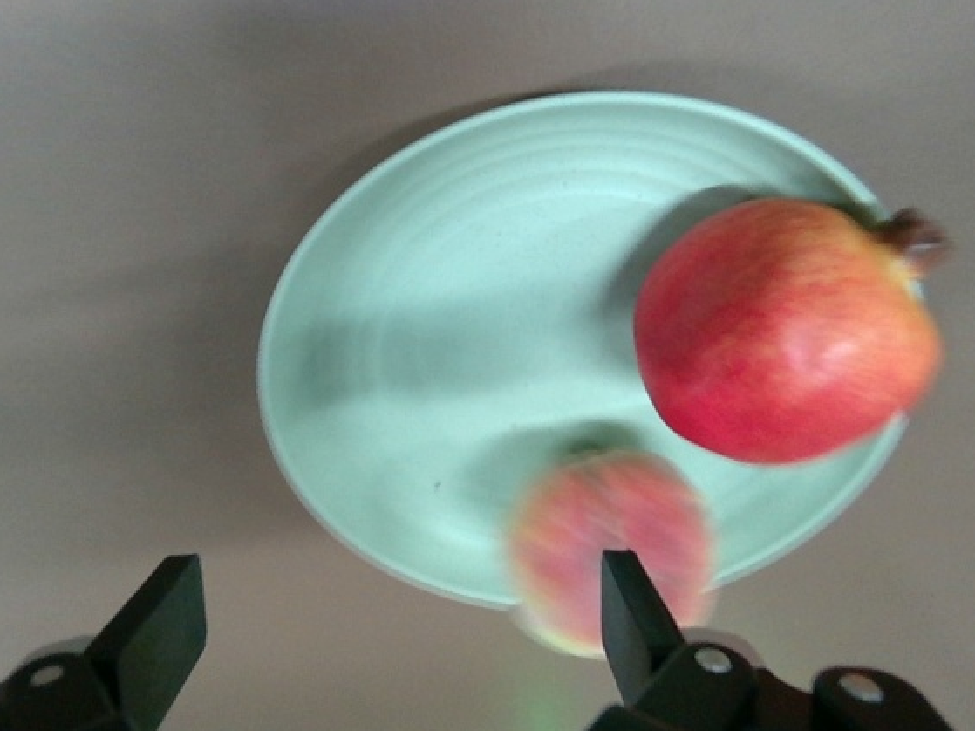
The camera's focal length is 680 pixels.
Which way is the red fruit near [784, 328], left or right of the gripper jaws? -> Right.
